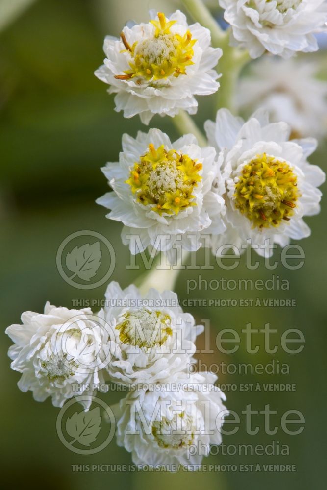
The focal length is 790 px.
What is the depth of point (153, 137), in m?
0.063
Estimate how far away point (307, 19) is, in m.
0.066
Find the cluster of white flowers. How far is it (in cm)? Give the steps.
Location: (129, 362)
Edge pixels: (23, 313), (221, 423)
Size in pixels = √((221 - 23)² + (423 - 313)²) = 227 px
Actual size ≈ 1.8 cm
Distance = focal length · actual size / size in pixels = 790 · 1.8 / 227 = 6.3 cm
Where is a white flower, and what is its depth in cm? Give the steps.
Location: (164, 191)
Edge pixels: (122, 152), (218, 233)
Size in pixels = √((218 - 122)² + (233 - 152)²) = 126 px
Actual size ≈ 1.0 cm
Distance = focal length · actual size / size in pixels = 790 · 1.0 / 126 = 6.3 cm
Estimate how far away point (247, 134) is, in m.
0.066
